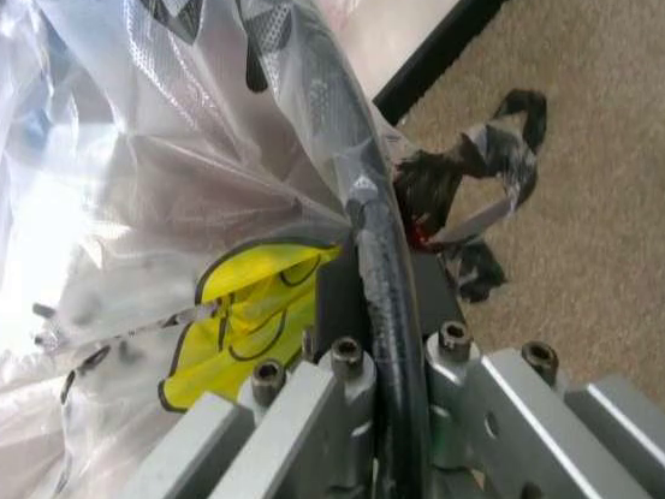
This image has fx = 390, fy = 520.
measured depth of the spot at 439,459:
9.2 cm.
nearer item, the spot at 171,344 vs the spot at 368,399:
The spot at 368,399.
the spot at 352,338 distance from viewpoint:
9.4 cm.
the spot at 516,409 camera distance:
7.0 cm.
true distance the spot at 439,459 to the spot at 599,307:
34.1 cm.
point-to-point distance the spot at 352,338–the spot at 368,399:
1.2 cm.
